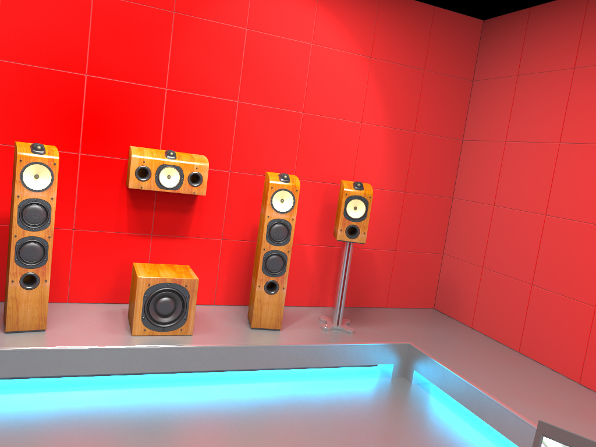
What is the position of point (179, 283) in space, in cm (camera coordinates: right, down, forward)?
(-71, 36, 309)

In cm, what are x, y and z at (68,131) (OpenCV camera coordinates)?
(-146, -58, 329)

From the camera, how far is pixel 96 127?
3.35 meters

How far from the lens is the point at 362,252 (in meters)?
4.25

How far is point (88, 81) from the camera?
328 centimetres

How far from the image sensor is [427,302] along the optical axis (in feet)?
15.0

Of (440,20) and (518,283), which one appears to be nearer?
(518,283)

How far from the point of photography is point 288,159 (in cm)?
387

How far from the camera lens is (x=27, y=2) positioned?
10.1 feet

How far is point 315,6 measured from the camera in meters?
3.75

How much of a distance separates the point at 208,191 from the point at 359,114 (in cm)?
133

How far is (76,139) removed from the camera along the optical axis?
130 inches

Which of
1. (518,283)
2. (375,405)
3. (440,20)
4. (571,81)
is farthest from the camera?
(440,20)

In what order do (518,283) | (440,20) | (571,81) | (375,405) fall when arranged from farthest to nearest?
(440,20)
(518,283)
(571,81)
(375,405)

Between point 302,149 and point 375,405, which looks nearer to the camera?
point 375,405

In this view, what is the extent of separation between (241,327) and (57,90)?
1908mm

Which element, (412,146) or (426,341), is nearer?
(426,341)

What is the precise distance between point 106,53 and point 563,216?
125 inches

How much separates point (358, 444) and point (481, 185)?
240 centimetres

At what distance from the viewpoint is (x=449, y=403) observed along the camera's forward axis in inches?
130

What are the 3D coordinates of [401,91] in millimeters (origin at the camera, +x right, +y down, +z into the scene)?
(826, -1054, 4128)

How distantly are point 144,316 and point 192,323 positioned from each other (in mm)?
297

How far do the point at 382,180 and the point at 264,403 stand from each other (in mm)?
2055
